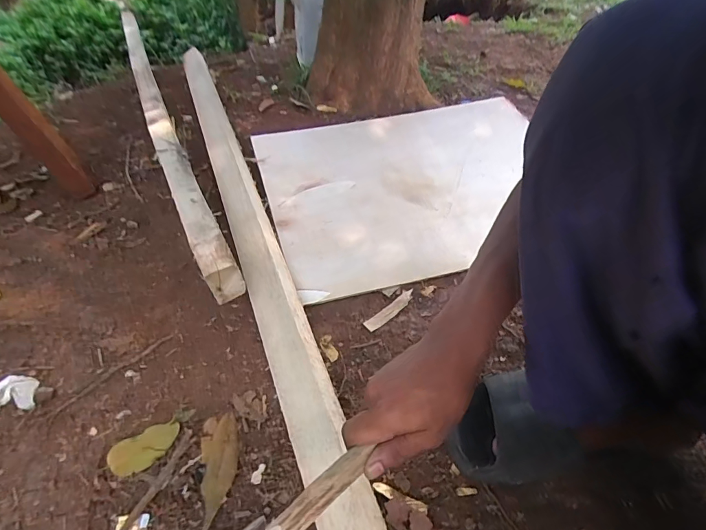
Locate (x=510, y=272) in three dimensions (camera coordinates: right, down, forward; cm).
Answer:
(13.3, 0.7, 34.3)

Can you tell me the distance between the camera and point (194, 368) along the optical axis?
0.549 metres

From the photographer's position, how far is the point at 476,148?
0.890m

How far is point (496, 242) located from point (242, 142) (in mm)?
703

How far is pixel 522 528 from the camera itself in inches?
16.02

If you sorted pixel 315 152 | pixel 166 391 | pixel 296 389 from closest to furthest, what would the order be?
1. pixel 296 389
2. pixel 166 391
3. pixel 315 152

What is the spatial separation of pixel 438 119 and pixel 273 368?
2.337 ft

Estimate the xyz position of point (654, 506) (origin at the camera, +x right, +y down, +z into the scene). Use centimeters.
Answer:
(31.5, 25.2, 41.7)

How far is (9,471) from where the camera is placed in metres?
0.462

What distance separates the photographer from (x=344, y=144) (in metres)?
0.906

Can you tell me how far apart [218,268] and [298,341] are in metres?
0.129

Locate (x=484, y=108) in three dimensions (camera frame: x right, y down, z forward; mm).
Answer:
(321, -380, 990)

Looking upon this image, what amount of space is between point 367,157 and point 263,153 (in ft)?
0.703

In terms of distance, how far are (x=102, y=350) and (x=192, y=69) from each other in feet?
2.792

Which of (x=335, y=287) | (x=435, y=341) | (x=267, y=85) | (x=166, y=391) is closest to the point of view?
(x=435, y=341)

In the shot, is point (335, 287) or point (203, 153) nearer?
point (335, 287)

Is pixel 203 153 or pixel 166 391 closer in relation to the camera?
pixel 166 391

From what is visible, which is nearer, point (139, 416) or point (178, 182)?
point (139, 416)

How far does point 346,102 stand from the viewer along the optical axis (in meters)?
1.017

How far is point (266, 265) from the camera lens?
1.956 ft

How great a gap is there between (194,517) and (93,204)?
614 millimetres

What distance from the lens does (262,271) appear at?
596mm

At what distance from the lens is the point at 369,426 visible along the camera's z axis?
1.078 ft
